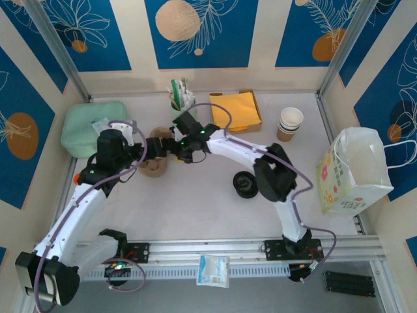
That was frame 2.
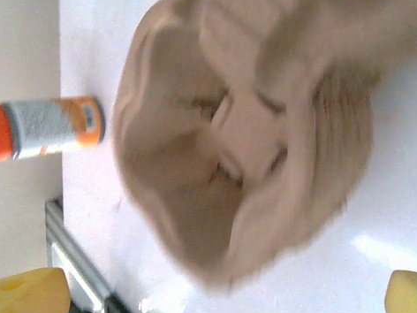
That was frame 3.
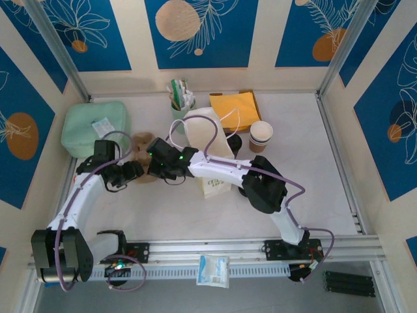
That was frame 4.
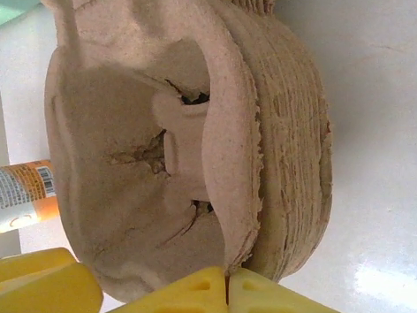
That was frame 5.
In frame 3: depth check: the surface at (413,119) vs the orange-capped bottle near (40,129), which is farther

the orange-capped bottle near (40,129)

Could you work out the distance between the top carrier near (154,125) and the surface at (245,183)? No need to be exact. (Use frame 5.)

~8 cm

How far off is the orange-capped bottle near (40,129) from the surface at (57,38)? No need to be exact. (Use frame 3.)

~21 cm

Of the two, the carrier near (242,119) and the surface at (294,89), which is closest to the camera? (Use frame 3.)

the surface at (294,89)

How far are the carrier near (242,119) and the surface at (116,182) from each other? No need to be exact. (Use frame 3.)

~24 cm

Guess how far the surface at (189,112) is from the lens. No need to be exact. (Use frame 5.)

~15 cm

